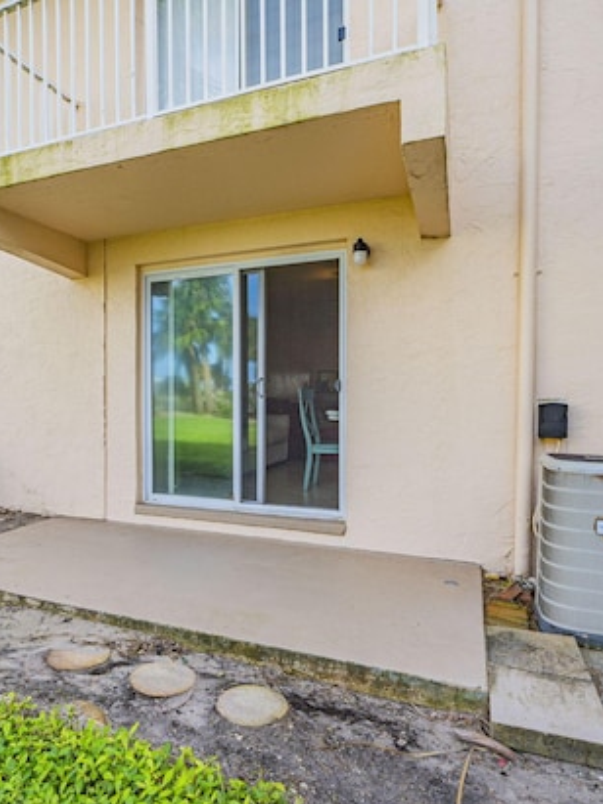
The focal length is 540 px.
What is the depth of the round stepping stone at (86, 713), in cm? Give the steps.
Edges: (57, 708), (107, 717)
Actual span ≈ 21.7 cm
Span in pixels = √((107 - 57)² + (717 - 708)²) = 51 px
Distance from the camera = focal length · actual span / span in pixels = 540 · 21.7 / 51 = 229.8 cm
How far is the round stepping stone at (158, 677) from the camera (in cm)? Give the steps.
Edges: (128, 679), (196, 679)
Actual span ≈ 33.3 cm
Span in pixels = 196 - 128 = 68 px
Distance from the camera = focal length · actual span / span in pixels = 540 · 33.3 / 68 = 264.4 cm
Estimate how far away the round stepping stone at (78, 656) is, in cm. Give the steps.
Edges: (45, 658), (110, 658)
Actual span ≈ 34.3 cm
Span in pixels = 110 - 45 = 65 px
Distance from the camera = focal length · actual span / span in pixels = 540 · 34.3 / 65 = 285.0 cm
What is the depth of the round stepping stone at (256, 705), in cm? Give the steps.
Edges: (216, 700), (288, 710)
Actual span ≈ 32.9 cm
Span in pixels = √((288 - 216)² + (710 - 700)²) = 73 px
Distance from the camera = focal length · actual span / span in pixels = 540 · 32.9 / 73 = 243.4 cm
